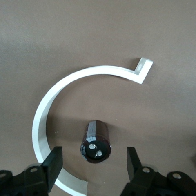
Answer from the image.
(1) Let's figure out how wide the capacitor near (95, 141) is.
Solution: About 1.0 inches across.
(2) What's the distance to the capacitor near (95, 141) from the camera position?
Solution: It's 5.9 inches away.
